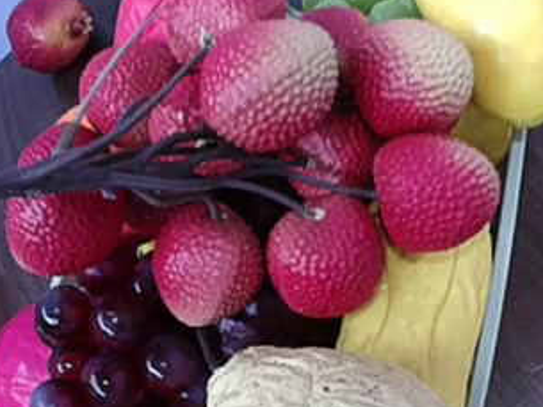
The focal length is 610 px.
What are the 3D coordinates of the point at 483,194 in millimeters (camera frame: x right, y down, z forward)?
(61, -3, 167)

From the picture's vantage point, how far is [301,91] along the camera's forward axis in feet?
0.501

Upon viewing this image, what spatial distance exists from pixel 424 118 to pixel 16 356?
0.178 meters

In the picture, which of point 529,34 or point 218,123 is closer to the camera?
point 218,123

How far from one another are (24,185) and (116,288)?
8.8cm

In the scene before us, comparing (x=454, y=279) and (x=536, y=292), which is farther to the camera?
(x=536, y=292)

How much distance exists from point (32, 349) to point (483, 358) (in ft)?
0.555

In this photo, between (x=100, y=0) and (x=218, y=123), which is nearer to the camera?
(x=218, y=123)

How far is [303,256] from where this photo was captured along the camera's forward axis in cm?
17.1

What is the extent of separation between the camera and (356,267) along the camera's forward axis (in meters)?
0.172

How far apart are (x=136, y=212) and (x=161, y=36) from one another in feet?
0.219

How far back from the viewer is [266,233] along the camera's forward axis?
19.2cm

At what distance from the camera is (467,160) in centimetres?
16.8

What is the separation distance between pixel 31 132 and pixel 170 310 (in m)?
0.345

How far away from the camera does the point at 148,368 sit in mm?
188

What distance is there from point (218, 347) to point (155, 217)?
0.049 metres

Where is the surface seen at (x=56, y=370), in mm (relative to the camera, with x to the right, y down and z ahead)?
(-76, 56, 196)

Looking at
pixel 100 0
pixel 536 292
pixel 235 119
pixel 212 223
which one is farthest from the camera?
pixel 100 0

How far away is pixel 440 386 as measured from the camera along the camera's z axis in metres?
0.180

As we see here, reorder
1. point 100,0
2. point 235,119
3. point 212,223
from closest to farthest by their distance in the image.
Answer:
point 235,119 → point 212,223 → point 100,0

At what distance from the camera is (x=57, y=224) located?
0.535ft

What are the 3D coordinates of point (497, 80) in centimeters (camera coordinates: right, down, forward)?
(7.8, -4.4, 19.8)

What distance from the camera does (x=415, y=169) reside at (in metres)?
0.167
